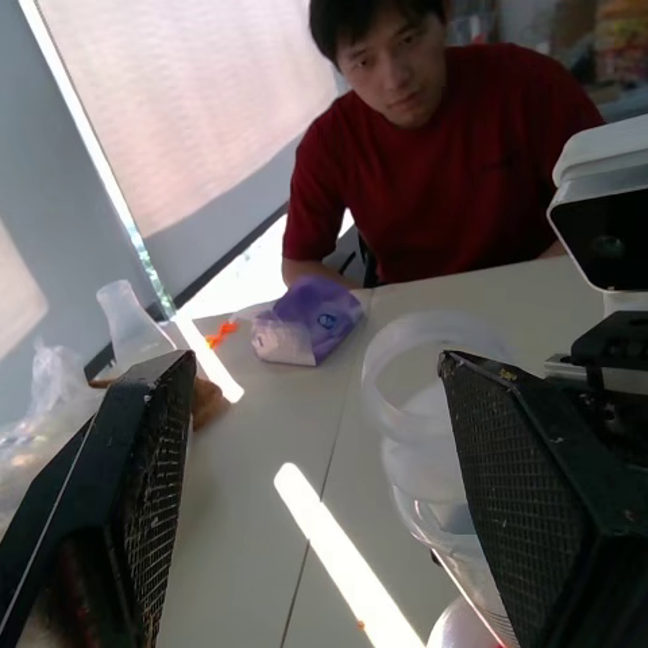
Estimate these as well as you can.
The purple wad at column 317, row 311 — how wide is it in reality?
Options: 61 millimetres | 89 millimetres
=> 89 millimetres
